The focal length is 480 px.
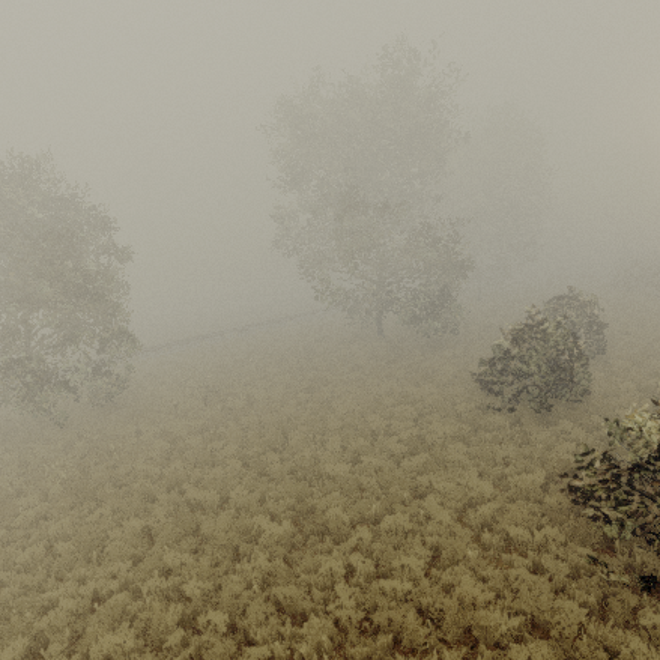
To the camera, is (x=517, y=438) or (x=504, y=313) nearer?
(x=517, y=438)

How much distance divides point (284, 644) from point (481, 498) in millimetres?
6029

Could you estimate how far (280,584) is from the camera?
8.92 m

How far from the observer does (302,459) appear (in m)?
13.9

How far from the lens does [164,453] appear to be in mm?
16743

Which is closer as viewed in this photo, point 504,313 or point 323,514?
point 323,514

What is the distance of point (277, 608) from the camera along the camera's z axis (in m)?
8.80

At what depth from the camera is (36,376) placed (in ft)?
60.8

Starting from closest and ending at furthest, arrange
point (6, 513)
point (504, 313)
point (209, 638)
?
1. point (209, 638)
2. point (6, 513)
3. point (504, 313)

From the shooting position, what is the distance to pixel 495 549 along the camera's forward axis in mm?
9743

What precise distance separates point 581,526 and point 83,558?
10535mm

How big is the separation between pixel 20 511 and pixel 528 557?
522 inches

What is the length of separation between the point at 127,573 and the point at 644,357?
21.5 meters

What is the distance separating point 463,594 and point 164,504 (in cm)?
831

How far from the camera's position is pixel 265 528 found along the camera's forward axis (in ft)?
35.0

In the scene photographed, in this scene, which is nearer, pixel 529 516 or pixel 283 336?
pixel 529 516

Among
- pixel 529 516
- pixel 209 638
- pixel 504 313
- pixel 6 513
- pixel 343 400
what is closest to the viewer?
pixel 209 638

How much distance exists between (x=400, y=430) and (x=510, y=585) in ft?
26.3
